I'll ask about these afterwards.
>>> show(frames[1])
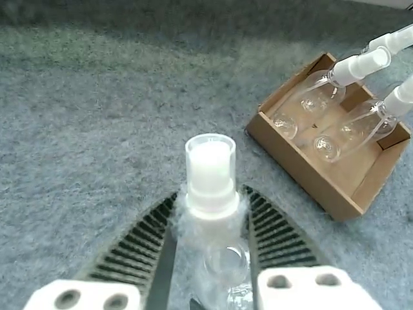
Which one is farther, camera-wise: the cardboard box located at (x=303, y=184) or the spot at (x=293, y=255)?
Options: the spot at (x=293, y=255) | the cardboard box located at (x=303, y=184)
the cardboard box located at (x=303, y=184)
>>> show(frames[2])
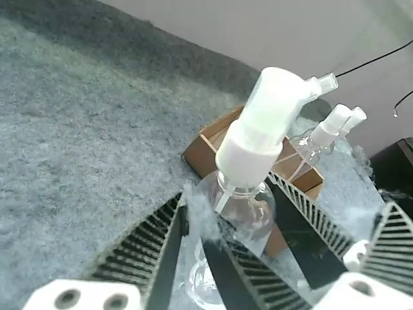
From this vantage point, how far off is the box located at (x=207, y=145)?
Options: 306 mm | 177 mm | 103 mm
306 mm
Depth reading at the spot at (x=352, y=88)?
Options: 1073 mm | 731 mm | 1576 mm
731 mm
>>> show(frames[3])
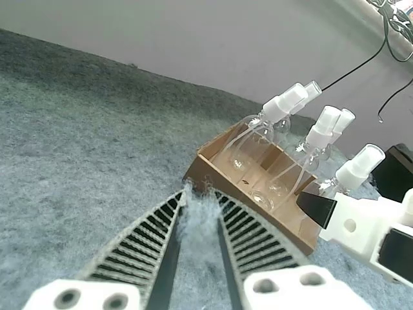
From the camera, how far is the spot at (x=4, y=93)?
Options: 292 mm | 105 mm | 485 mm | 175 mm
292 mm
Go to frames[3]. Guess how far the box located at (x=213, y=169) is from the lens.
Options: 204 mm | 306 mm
306 mm
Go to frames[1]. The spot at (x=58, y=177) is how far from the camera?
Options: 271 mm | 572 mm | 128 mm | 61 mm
271 mm
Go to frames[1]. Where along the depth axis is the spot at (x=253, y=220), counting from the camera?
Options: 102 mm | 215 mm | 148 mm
102 mm
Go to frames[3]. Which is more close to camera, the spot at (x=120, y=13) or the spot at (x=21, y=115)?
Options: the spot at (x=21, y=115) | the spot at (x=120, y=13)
the spot at (x=21, y=115)
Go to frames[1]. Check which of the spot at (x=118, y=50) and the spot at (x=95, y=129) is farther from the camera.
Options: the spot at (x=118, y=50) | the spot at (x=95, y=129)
the spot at (x=118, y=50)
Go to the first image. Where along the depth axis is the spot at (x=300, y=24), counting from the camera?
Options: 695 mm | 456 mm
456 mm
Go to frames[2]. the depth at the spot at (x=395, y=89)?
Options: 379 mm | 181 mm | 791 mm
791 mm
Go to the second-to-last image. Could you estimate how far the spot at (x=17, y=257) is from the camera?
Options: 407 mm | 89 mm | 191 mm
191 mm
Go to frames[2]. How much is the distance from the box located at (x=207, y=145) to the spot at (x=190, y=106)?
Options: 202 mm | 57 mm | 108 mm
108 mm
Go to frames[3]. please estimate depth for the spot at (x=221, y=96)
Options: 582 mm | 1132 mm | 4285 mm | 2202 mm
582 mm
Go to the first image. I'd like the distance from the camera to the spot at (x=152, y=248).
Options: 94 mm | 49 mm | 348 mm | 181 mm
94 mm
